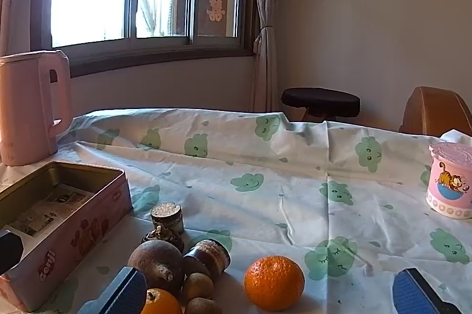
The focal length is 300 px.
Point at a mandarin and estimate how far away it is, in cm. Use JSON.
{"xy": [274, 282], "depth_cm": 21.0}
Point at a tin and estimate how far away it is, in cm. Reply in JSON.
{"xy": [42, 217], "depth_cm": 29.6}
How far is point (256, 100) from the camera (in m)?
2.451
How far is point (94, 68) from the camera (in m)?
1.178
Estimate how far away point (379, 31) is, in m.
2.090
